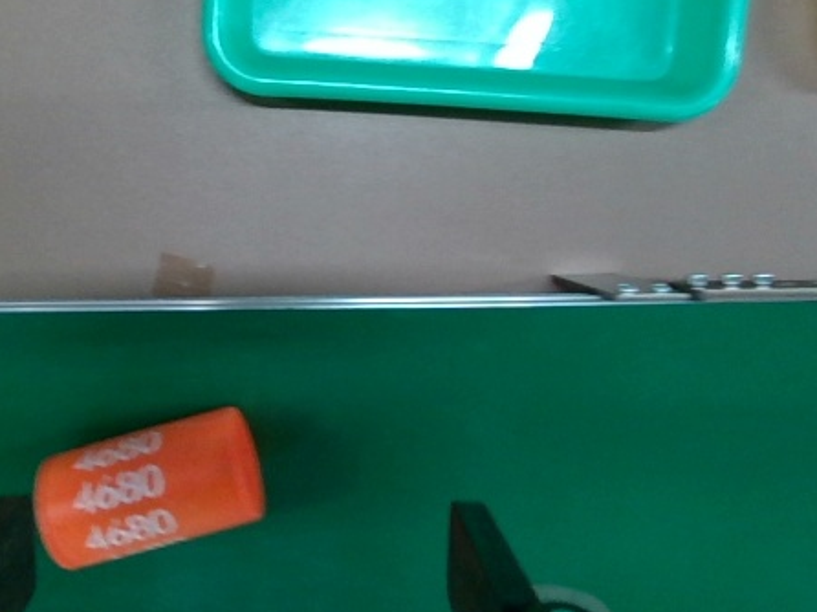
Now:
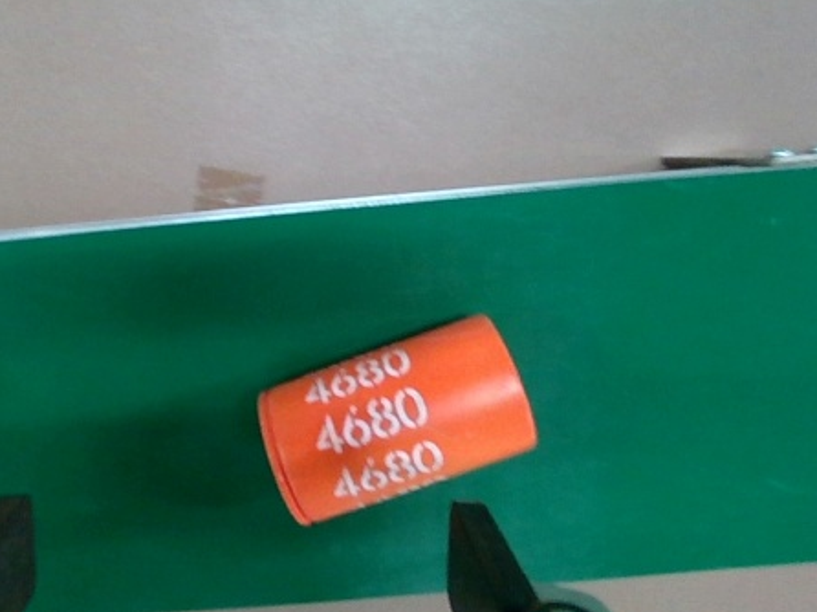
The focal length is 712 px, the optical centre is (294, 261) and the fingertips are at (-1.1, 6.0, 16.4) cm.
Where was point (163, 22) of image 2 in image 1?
[138, 132]
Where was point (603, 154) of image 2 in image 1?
[501, 268]
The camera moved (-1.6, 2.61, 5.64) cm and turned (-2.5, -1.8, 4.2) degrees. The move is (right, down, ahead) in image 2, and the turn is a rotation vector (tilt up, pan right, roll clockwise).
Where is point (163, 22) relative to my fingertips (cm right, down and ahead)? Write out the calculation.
In image 1: (138, 132)
Lens distortion: small
Without the rotation = (138, 132) rotated by (2.5, 1.8, -4.2) degrees = (150, 112)
Disparity in y = 112 - 22 = 90 px
Pixels from centre = 112 - 261 = -149 px
Depth = (focal length * move down - pixels from centre * move ahead) / disparity = (712 * 2.61 - (-149) * 5.64) / 90 = (1858.32 - (-840.36)) / 90 = 2698.68 / 90 = 30.0 cm
Right of the camera = (x - centre x) * depth / focal length = (163 - 294) * 30.0 / 712 = -5.5 cm
Down from the camera = (y - centre y) * depth / focal length = (22 - 261) * 30.0 / 712 = -10.1 cm
From the fingertips = (right, down, depth) - fingertips = (-5.5, -10.1, 30.0) - (-1.1, 6.0, 16.4) = (-4.4, -16.1, 13.6) cm
Between the fingers? no
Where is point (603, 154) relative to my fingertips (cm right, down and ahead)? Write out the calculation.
In image 1: (501, 268)
Lens distortion: small
Without the rotation = (501, 268) rotated by (2.5, 1.8, -4.2) degrees = (525, 221)
Disparity in x = 525 - 603 = -78 px
Pixels from centre = 525 - 294 = 231 px
Depth = (focal length * move right - pixels from centre * move ahead) / disparity = (712 * (-1.6) - 231 * 5.64) / (-78) = (-1139.2 - 1302.84) / (-78) = -2442.04 / (-78) = 31.3 cm
Right of the camera = (x - centre x) * depth / focal length = (603 - 294) * 31.3 / 712 = 13.6 cm
Down from the camera = (y - centre y) * depth / focal length = (154 - 261) * 31.3 / 712 = -4.7 cm
From the fingertips = (right, down, depth) - fingertips = (13.6, -4.7, 31.3) - (-1.1, 6.0, 16.4) = (14.7, -10.7, 14.9) cm
Between the fingers? no
